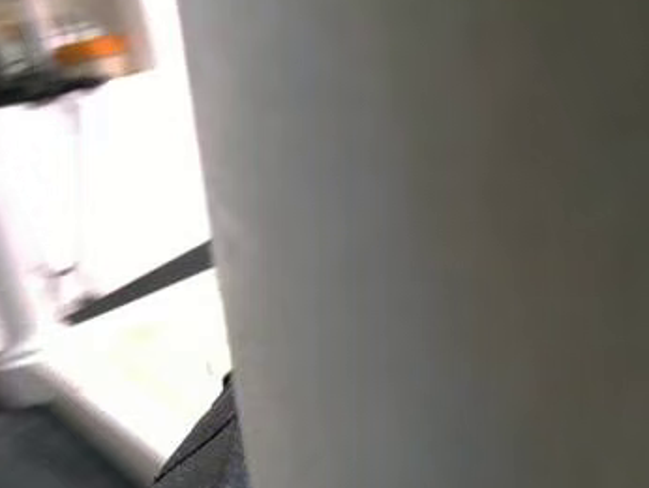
Depth reading at pixel [394, 462]? Give it in inches. Round it. Reply in plain English.
Approximately 2 inches.
How much distance separates the camera from pixel [169, 479]? Give it in inches. Round it. Reply in plain English.
It's 3 inches away.
If I'm looking through this camera, how far away is pixel [616, 440]? Give it in inches. Round it. Reply in plain English.
The depth is 2 inches.
